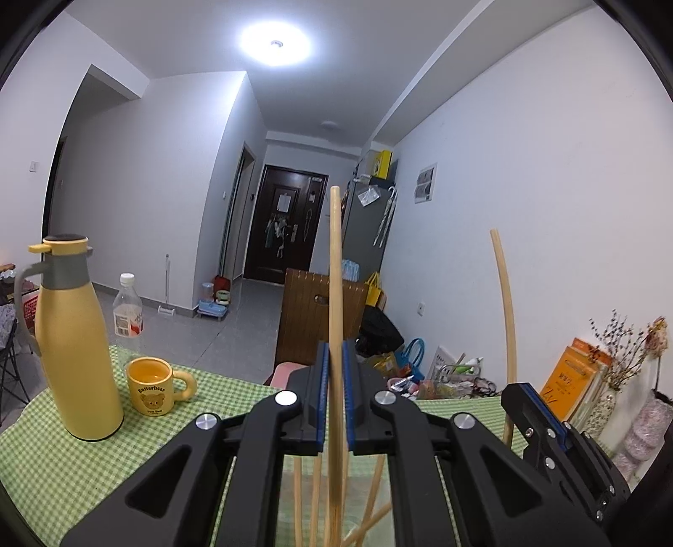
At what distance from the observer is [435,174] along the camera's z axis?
6.325 ft

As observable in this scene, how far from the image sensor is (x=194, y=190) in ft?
7.16

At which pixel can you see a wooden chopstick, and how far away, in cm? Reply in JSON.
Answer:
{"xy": [335, 295], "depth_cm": 14.2}

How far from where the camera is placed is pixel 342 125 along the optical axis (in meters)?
3.26

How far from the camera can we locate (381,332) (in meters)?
1.84

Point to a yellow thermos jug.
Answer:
(76,349)

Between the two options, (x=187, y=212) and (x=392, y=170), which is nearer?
(x=187, y=212)

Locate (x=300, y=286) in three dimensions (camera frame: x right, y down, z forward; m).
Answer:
(-0.158, 0.011, 1.198)

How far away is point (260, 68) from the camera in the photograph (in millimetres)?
1944

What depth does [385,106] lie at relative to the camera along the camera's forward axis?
96.64 inches

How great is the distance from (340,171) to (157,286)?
357.5 cm

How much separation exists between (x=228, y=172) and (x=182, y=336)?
1.90 metres

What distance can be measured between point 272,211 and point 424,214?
3.09 m

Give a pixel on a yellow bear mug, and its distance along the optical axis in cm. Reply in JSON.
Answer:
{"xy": [154, 387], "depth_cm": 34.5}

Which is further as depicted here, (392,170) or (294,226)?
(294,226)

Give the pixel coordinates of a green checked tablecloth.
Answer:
(55, 463)

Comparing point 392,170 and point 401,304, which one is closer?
point 401,304

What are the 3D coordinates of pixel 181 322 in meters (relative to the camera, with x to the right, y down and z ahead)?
(-1.538, 0.383, 2.260)

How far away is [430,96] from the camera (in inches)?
70.23

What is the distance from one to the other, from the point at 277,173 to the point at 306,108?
1600 mm

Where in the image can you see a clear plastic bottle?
(127, 312)

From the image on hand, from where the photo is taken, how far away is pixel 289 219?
4494 millimetres
